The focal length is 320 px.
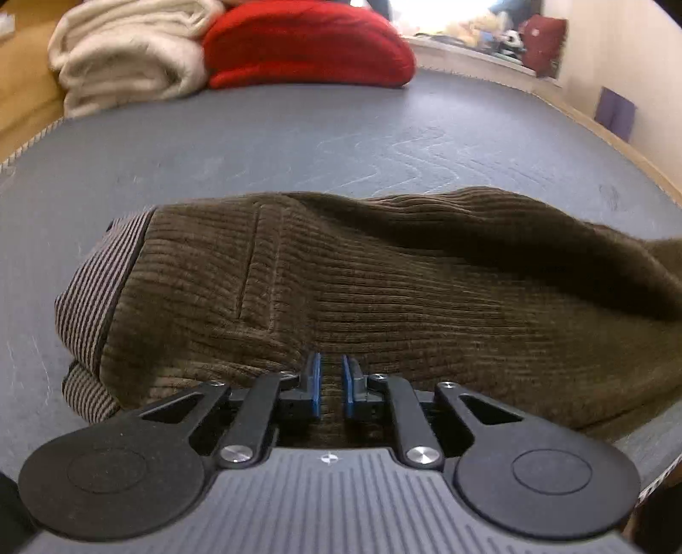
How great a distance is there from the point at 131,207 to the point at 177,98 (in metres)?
0.60

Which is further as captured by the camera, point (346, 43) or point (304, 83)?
point (304, 83)

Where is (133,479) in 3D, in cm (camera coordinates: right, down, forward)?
(-4.0, 3.9, 4.6)

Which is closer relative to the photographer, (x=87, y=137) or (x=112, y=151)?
(x=112, y=151)

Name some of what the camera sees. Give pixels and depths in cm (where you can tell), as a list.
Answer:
- rolled cream blanket (128, 56): 55.9 cm
- mattress (299, 141): 43.1 cm
- pants (384, 290)

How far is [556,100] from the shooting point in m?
1.04

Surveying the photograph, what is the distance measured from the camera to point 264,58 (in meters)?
0.67

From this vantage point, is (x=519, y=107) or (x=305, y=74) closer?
(x=305, y=74)

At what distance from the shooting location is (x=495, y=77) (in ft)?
3.78

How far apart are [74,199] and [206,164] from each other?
206 millimetres

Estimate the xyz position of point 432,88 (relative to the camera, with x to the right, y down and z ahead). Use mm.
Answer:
(313, -608, 818)

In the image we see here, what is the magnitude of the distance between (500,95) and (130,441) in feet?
4.44

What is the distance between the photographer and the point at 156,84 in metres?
0.64

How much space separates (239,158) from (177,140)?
0.17 m

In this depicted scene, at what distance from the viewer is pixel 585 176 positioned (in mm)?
469

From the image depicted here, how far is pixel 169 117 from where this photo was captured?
0.56 m

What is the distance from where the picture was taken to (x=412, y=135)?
0.48m

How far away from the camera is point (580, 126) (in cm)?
88.7
